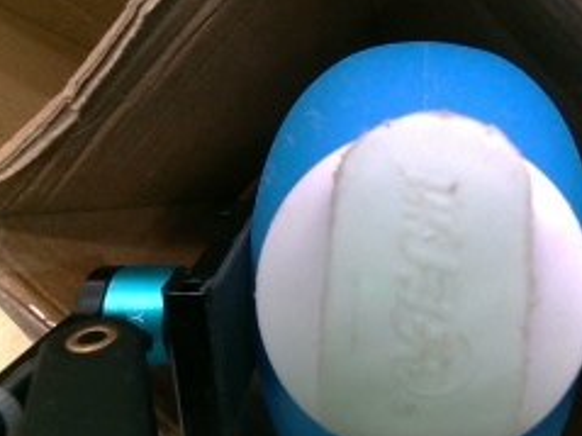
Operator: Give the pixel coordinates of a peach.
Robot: I can't see the peach here.
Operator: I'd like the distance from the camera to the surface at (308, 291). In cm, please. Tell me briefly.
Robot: It's roughly 7 centimetres from the lens.
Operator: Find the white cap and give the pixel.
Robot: (424, 305)
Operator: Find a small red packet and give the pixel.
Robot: I can't answer that: there isn't a small red packet in the photo.
